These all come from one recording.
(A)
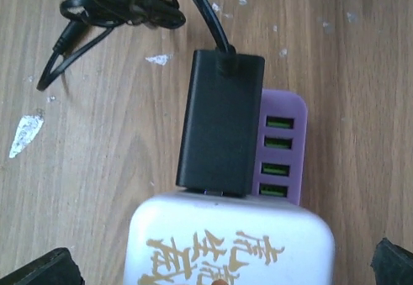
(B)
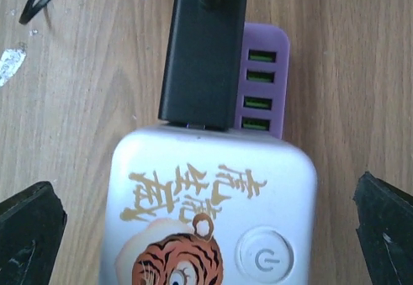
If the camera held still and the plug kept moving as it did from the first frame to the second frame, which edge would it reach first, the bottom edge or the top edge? The top edge.
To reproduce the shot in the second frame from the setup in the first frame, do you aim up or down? Down.
